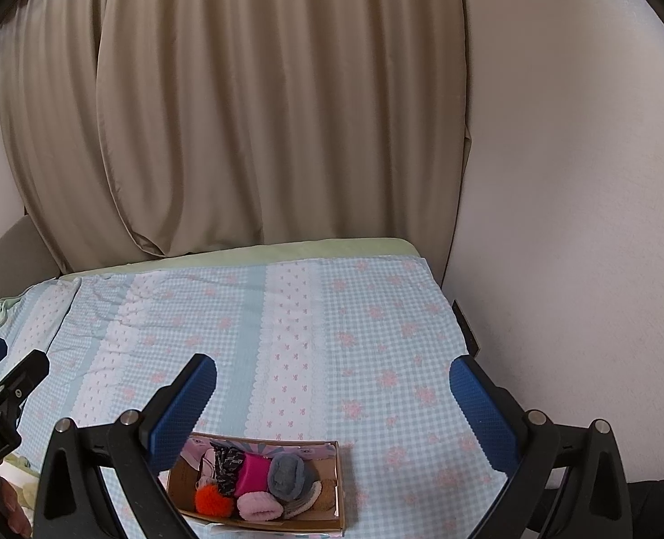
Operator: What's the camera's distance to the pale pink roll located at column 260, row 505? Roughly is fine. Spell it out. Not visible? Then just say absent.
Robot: twelve inches
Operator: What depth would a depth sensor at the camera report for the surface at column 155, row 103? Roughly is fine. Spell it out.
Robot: twenty-six inches
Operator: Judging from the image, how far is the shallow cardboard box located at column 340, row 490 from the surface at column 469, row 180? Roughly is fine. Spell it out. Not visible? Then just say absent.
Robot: thirty-seven inches
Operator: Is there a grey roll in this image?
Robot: yes
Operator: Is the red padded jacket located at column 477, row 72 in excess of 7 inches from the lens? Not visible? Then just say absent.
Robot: absent
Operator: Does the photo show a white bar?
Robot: no
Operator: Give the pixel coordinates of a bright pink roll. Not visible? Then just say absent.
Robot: column 254, row 470
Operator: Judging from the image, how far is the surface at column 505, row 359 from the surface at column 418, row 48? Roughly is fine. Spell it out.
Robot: thirty-eight inches
